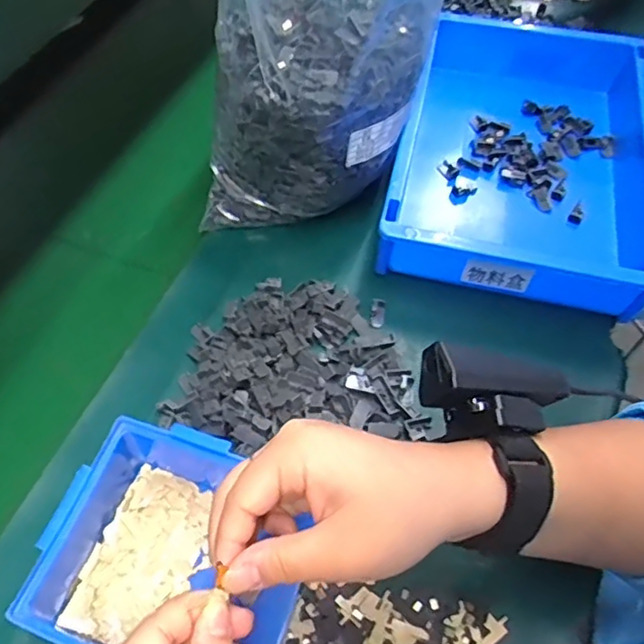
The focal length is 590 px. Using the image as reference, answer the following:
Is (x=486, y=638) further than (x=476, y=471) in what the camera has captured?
Yes

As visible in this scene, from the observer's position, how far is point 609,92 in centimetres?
61.5

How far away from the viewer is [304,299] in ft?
1.564

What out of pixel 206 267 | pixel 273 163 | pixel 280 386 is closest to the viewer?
pixel 280 386

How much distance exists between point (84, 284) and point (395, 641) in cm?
36.7

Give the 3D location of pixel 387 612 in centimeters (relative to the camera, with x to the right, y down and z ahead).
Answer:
(3.8, 17.4, 35.9)

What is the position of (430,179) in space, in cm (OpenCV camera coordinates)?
(9.9, -13.4, 55.3)

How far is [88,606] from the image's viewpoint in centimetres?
34.0

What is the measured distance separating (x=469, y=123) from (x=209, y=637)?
52.2 centimetres

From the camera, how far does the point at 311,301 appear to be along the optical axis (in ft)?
1.536

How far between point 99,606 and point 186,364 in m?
0.173

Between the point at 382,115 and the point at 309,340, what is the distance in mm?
180

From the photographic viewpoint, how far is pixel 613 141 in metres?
0.575

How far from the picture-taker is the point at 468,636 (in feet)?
1.168

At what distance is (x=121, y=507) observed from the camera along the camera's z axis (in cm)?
37.4

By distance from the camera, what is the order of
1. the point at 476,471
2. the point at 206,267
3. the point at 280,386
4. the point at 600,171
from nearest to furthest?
1. the point at 476,471
2. the point at 280,386
3. the point at 206,267
4. the point at 600,171

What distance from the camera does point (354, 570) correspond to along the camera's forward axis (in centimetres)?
24.5

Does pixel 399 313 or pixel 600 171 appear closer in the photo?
pixel 399 313

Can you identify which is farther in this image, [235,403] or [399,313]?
[399,313]

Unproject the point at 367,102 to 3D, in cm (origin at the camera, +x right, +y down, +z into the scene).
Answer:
(3.2, -16.0, 42.8)

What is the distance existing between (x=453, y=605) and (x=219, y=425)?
184 mm

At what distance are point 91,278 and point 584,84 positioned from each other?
1.784 feet

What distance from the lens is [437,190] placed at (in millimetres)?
550
